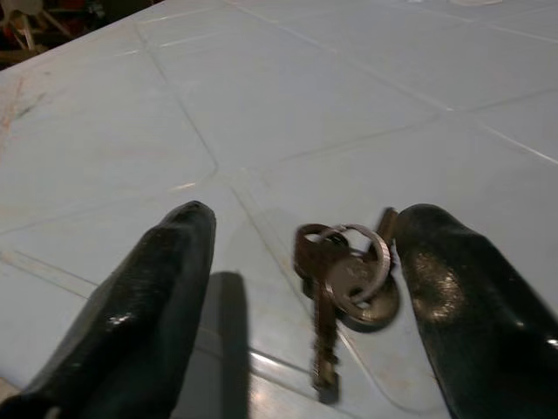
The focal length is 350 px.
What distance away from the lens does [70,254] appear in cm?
12.1

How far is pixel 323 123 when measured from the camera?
17.9 cm

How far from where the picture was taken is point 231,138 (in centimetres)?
17.8

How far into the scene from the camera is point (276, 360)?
3.90 inches

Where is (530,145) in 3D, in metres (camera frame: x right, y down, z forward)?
(0.108, -0.026, 0.148)

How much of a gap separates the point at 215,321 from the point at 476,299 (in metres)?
0.067

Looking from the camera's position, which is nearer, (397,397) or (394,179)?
(397,397)

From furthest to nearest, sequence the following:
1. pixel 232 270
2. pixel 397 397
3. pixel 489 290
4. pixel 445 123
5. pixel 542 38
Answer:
pixel 542 38
pixel 445 123
pixel 232 270
pixel 397 397
pixel 489 290

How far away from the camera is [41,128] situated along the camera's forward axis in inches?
8.20

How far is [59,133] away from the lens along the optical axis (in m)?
0.200

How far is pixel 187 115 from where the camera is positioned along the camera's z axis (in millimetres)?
197

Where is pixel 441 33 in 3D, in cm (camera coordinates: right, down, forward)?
(11.9, -12.4, 25.3)

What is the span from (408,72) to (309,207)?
129 mm

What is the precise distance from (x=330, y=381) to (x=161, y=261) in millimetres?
51

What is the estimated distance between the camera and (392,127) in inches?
6.68

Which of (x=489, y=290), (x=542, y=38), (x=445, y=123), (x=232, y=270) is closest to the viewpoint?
(x=489, y=290)

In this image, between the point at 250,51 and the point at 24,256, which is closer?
the point at 24,256

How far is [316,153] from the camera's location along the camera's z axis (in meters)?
0.160

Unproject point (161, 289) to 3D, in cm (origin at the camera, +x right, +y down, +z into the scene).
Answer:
(-2.0, 1.5, 6.1)

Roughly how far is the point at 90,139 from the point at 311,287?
0.490ft

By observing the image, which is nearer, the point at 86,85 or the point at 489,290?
the point at 489,290

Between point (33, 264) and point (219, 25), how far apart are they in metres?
0.288

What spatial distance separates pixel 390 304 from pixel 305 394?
0.030m
